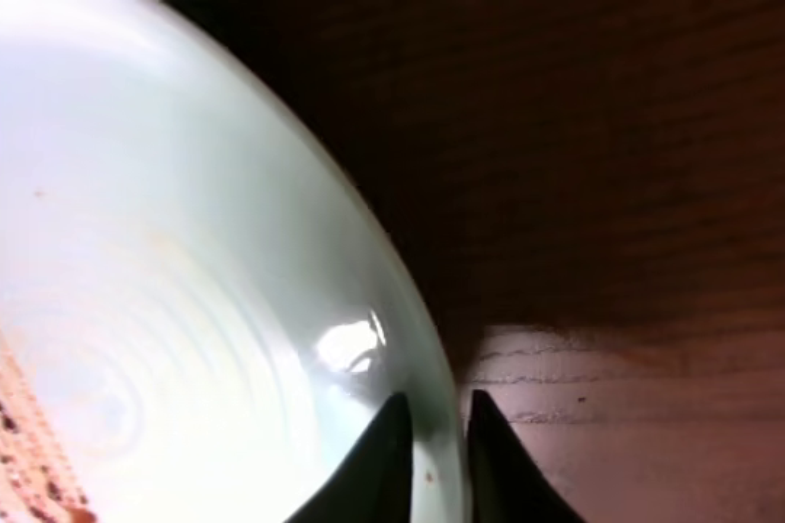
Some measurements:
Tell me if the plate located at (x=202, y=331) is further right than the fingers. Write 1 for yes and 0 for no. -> 0
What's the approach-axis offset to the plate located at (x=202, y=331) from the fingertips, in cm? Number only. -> 1.9
